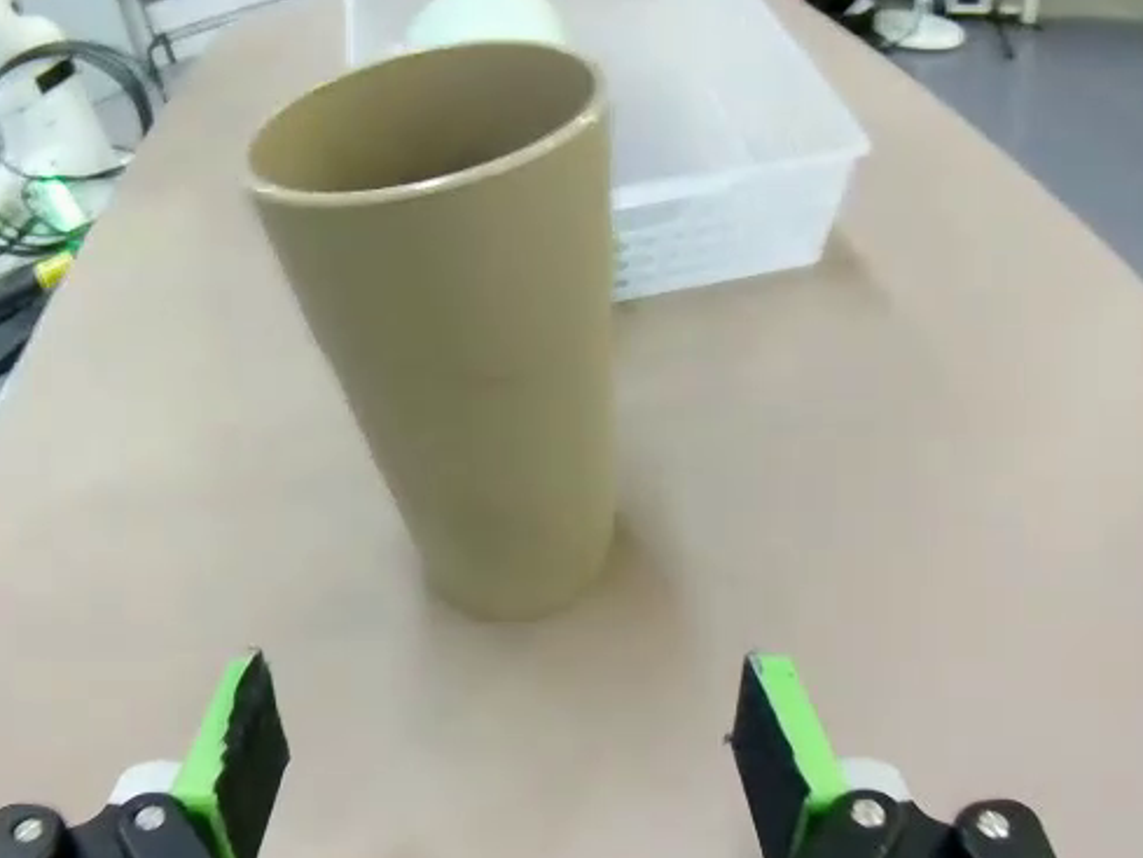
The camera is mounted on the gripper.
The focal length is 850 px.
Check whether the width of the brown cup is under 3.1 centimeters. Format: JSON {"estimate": false}
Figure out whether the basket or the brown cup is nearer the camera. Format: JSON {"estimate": "brown cup"}
